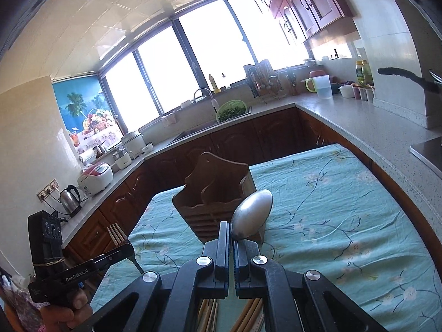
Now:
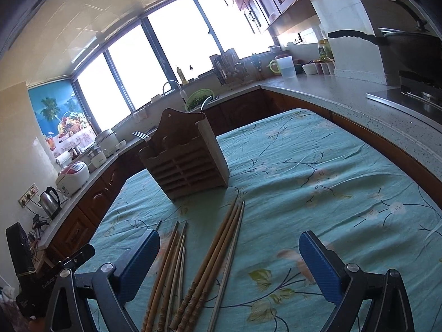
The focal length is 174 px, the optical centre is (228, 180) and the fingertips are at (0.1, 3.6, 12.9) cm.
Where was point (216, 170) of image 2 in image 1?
[254, 229]
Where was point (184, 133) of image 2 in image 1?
[224, 183]
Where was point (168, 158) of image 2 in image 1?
[206, 212]
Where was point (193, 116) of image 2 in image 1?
[234, 166]
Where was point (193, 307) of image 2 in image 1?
out of view
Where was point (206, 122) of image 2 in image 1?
[248, 175]
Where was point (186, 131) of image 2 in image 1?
[225, 180]
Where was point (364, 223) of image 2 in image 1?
[378, 308]
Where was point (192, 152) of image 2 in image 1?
[232, 212]
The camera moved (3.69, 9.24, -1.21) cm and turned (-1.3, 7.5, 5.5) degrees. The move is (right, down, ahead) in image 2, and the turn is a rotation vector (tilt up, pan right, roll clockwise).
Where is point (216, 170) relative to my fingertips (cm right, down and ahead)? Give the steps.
Same point in image 1: (254, 229)
Lens distortion: small
With the camera's turn undone = (254, 229) rotated by (1.3, -7.5, -5.5) degrees = (235, 223)
Parallax in y = 223 − 170 = 53 px
Pixels from centre = 223 − 180 = 43 px
Depth = (focal length × move down − pixels from centre × move ahead) ÷ parallax = (174 × 9.24 − 43 × (-1.21)) ÷ 53 = (1607.76 − (-52.03)) ÷ 53 = 1659.79 ÷ 53 = 31.3 cm
Right of the camera = (x − centre x) × depth ÷ focal length = (216 − 228) × 31.3 ÷ 174 = -2.2 cm
Down from the camera = (y − centre y) × depth ÷ focal length = (170 − 180) × 31.3 ÷ 174 = -1.8 cm
Offset = (right, down, depth) − fingertips = (-2.2, -1.8, 31.3) − (0.1, 3.6, 12.9) = (-2.3, -5.4, 18.4) cm
Between the fingers? no
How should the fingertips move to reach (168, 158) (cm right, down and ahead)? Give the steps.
Same point in image 1: (206, 212)
Lens distortion: small
With the camera's turn undone = (206, 212) rotated by (1.3, -7.5, -5.5) degrees = (186, 212)
Parallax in y = 212 − 158 = 54 px
Pixels from centre = 212 − 180 = 32 px
Depth = (focal length × move down − pixels from centre × move ahead) ÷ parallax = (174 × 9.24 − 32 × (-1.21)) ÷ 54 = (1607.76 − (-38.72)) ÷ 54 = 1646.48 ÷ 54 = 30.5 cm
Right of the camera ≈ -11.0 cm
Down from the camera ≈ -4.1 cm
Offset = (right, down, depth) − fingertips = (-11.0, -4.1, 30.5) − (0.1, 3.6, 12.9) = (-11.1, -7.7, 17.6) cm
Between the fingers? no
